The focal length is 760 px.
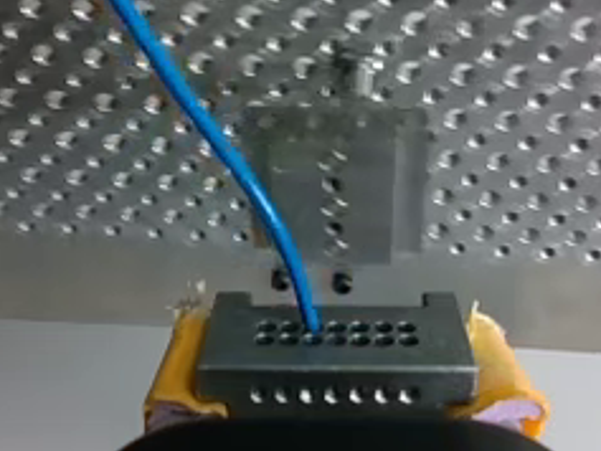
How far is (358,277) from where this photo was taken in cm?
37.0

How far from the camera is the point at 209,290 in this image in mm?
384

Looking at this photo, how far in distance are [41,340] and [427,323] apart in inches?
22.65

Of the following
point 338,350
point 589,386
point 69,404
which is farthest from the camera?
point 589,386

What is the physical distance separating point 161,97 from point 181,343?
0.205 m

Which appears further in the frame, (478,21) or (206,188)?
(206,188)

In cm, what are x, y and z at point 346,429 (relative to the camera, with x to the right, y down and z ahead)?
(0.5, 2.3, 8.5)

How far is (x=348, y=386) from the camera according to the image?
0.361 ft

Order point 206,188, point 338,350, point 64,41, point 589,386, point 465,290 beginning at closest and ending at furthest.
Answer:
point 338,350, point 64,41, point 206,188, point 465,290, point 589,386

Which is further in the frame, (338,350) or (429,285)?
(429,285)

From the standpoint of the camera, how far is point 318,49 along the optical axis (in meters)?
0.288

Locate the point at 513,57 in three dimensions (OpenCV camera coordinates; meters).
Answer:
(0.079, -0.063, 0.283)

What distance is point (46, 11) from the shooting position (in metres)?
0.289

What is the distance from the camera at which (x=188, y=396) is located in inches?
4.45

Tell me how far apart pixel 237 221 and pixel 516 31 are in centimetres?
14.8

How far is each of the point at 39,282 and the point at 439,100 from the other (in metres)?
0.222

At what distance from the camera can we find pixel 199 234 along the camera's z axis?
0.362m

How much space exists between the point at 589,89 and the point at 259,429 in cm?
24.5

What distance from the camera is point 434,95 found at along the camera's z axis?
299mm

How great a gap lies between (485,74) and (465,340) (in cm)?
19.5

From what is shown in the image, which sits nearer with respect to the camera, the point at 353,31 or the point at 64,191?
the point at 353,31

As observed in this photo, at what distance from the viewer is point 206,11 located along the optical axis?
0.928 ft

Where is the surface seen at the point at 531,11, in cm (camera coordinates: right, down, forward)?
(8.2, -7.6, 27.0)
